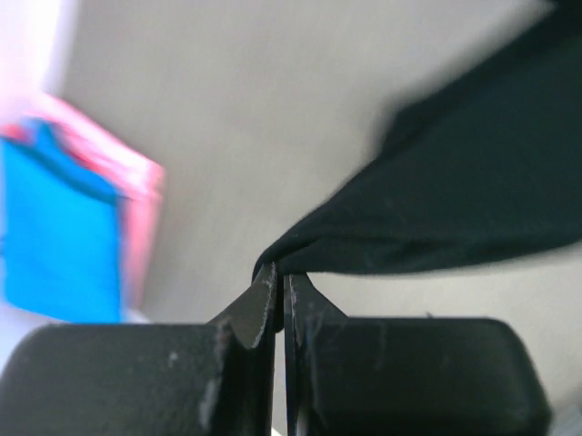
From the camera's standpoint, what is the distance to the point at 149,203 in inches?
17.73

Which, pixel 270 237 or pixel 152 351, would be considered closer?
pixel 152 351

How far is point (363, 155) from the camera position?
1.117 ft

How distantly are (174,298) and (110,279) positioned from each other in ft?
0.29

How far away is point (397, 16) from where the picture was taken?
300 millimetres

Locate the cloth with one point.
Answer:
(456, 218)

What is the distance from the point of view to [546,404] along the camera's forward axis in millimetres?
30

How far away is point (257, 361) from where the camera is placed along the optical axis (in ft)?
0.15

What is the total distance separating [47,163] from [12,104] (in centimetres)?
15.7

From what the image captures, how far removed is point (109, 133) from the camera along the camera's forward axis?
45.6 centimetres

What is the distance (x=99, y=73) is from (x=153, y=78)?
85 mm

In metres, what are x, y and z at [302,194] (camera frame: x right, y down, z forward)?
(0.011, -0.026, 0.375)

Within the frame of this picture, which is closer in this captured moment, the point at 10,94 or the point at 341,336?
the point at 341,336

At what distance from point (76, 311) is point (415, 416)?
0.54 m

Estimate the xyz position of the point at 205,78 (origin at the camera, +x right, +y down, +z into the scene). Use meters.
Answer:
(-0.094, -0.153, 0.384)

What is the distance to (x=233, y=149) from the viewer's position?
0.39m

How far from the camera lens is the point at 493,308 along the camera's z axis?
0.33m

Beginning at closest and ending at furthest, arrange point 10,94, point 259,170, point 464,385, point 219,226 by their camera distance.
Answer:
point 464,385, point 259,170, point 219,226, point 10,94
